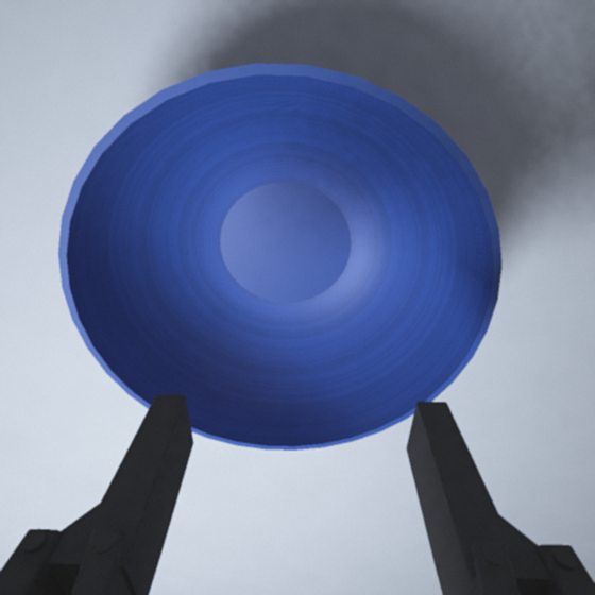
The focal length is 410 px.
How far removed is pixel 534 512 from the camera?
1.146 feet

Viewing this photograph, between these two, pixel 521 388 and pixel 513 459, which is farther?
pixel 513 459

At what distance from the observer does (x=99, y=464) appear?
1.054 ft

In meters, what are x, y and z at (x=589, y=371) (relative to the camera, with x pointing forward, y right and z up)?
(0.267, 0.191, -0.048)

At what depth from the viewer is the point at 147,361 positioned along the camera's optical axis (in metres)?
0.204

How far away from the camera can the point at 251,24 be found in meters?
0.171

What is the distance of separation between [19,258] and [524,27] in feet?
0.894

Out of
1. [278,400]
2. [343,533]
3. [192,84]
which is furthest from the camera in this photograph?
[343,533]

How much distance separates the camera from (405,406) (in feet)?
0.654

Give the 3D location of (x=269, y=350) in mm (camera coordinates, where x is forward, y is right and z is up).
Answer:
(239, -16, -31)

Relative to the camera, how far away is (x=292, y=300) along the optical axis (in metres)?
0.236

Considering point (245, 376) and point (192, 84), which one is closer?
point (192, 84)

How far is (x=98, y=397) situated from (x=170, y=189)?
17.3 cm

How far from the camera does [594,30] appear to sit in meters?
0.171

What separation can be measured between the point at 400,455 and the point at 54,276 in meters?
0.266

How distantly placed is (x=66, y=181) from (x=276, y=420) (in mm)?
164

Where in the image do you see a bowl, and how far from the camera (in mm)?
(281, 255), 222 mm

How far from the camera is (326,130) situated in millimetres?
172
